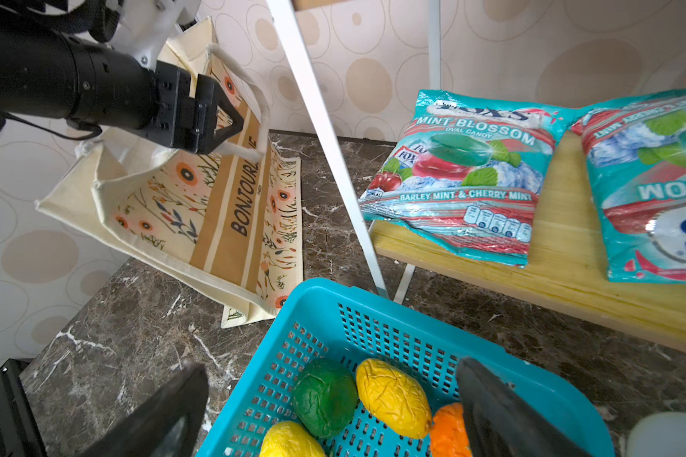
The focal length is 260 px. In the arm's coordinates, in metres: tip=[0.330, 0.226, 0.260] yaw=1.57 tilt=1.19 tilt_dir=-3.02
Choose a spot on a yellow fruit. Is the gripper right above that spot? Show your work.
Yellow fruit: pixel (390, 393)
Spot straight below the gripper: (391, 426)
Offset right in the image ≈ 0.003 m
Offset up in the image ≈ 0.024 m
Image right, in the arm's axes = (cos(yaw), sin(yaw)) = (cos(1.57), sin(1.57)) = (0.001, 1.000)
Image up, in the arm's axes = (-sin(yaw), cos(yaw)) = (-1.000, 0.001)
Move = offset right × image right + offset up × image up = 0.003 × (0.001, 1.000) + 0.024 × (-1.000, 0.001) = (-0.024, 0.003) m
Target = tip + move = (0.330, 0.226) + (-0.024, 0.003) = (0.306, 0.229) m
Length of the move = √((-0.024)² + 0.003²) = 0.024 m
Lined up (within 0.02 m)? 0.024 ≥ 0.02, so no
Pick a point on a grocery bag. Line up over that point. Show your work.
Grocery bag: pixel (203, 216)
Spot straight below the gripper: (391, 426)
Offset right in the image ≈ -0.197 m
Offset up in the image ≈ 0.205 m
Image right, in the arm's axes = (cos(yaw), sin(yaw)) = (cos(1.57), sin(1.57)) = (0.001, 1.000)
Image up, in the arm's axes = (-sin(yaw), cos(yaw)) = (-1.000, 0.001)
Move = offset right × image right + offset up × image up = -0.197 × (0.001, 1.000) + 0.205 × (-1.000, 0.001) = (-0.205, -0.197) m
Target = tip + move = (0.330, 0.226) + (-0.205, -0.197) = (0.125, 0.029) m
Length of the move = √((-0.205)² + (-0.197)²) = 0.284 m
Lined up already (within 0.02 m)? 0.284 ≥ 0.02, so no
